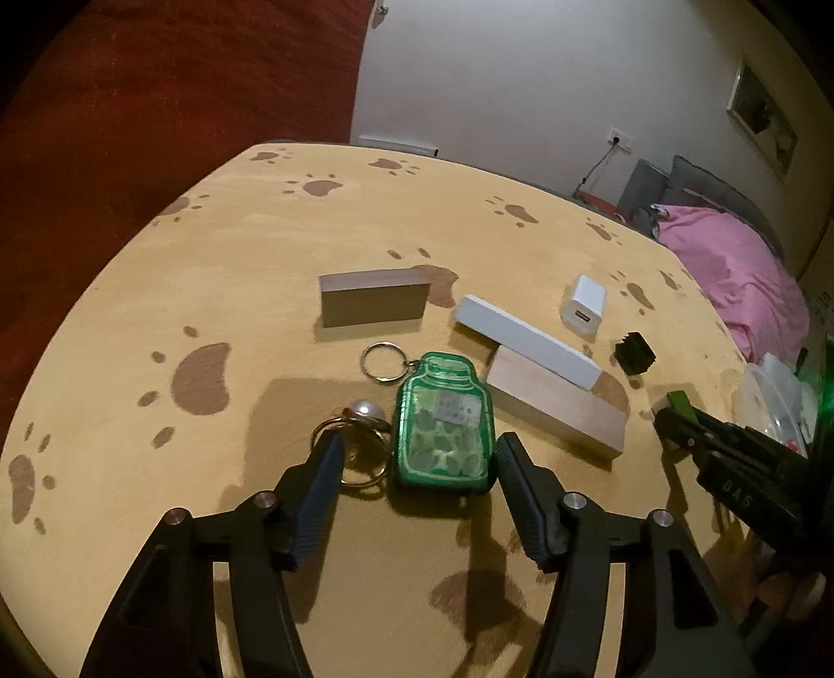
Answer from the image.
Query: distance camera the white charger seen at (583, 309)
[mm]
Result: 210 millimeters
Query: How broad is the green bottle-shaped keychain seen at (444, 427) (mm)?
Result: 42 millimeters
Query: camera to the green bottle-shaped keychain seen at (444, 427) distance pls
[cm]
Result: 12.7 centimeters
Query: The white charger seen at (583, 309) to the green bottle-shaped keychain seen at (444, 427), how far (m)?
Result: 0.150 meters
